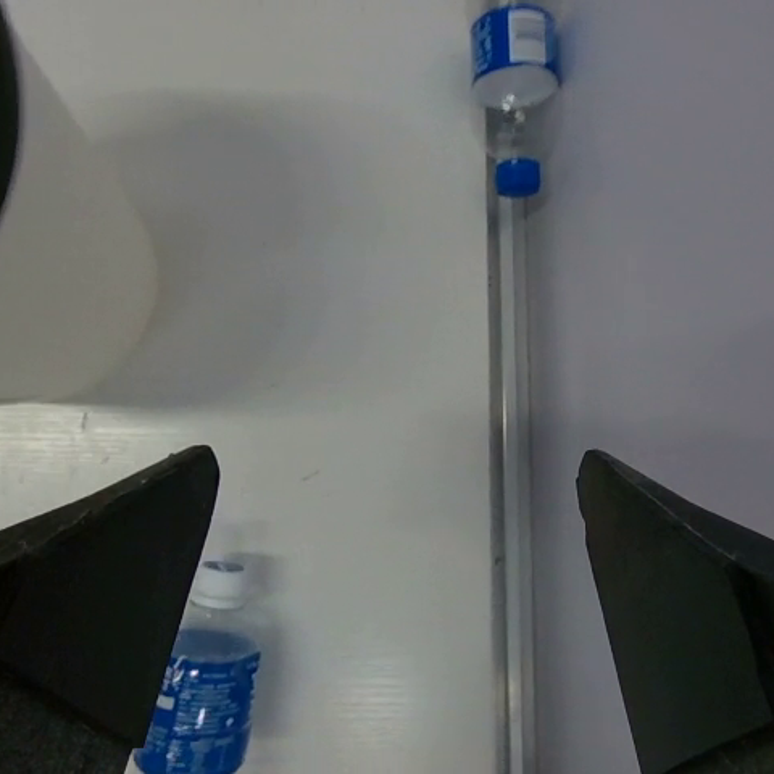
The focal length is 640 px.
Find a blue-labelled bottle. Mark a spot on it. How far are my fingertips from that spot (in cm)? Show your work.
Where the fingertips would meet: pixel (394, 463), depth ≈ 14.9 cm
Blue-labelled bottle: pixel (513, 36), depth ≈ 39.7 cm
Forward = object depth - fingertip depth = 39.7 - 14.9 = 24.8 cm
Right of the fingertips ≈ 6.6 cm
Down from the fingertips ≈ -23.8 cm
Straight-line distance = sqrt(forward^2 + right^2 + down^2) = sqrt(24.8^2 + 6.6^2 + (-23.8)^2) = 35.0 cm
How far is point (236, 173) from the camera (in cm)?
42.2
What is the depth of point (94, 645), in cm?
9.6
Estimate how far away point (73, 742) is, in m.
0.091
